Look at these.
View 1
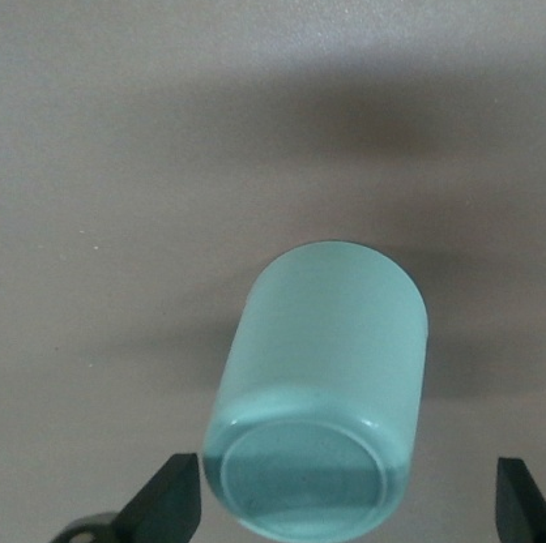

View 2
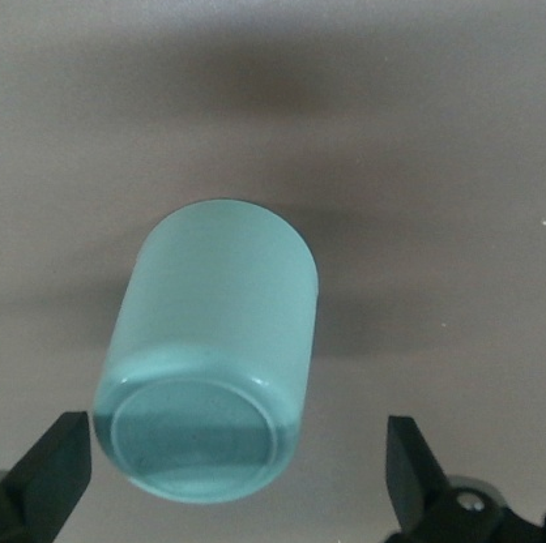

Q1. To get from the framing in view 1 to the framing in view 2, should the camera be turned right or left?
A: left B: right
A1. B

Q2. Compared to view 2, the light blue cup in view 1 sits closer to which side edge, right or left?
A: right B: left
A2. A

